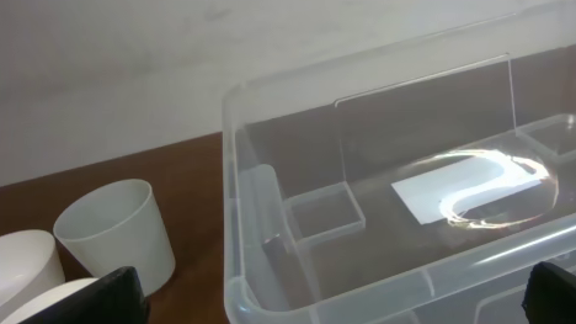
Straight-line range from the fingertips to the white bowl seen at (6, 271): 42.4 centimeters.
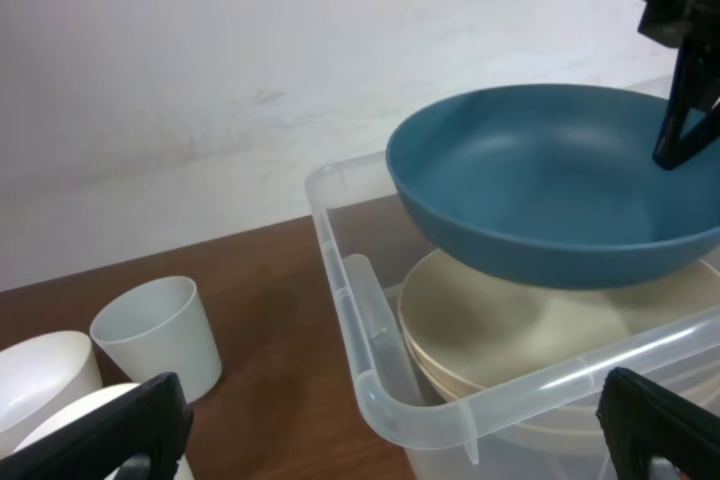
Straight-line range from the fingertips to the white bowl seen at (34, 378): 42.6 centimeters.
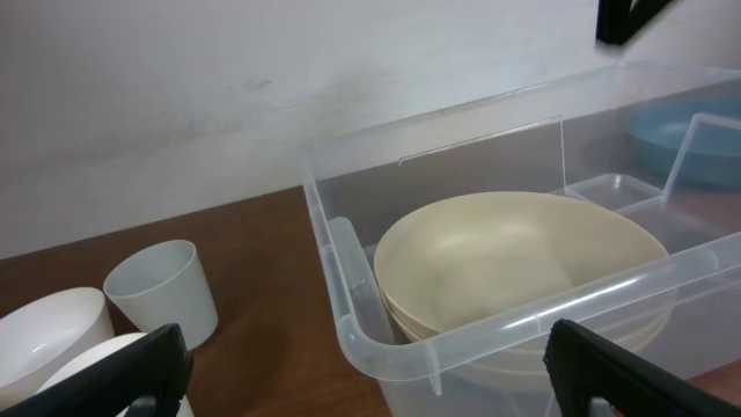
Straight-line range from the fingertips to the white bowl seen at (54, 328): 42.5 centimeters.
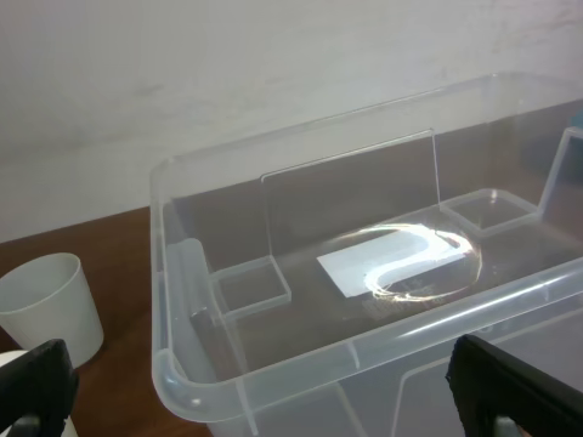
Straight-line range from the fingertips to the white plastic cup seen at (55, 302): 26.3 centimeters.
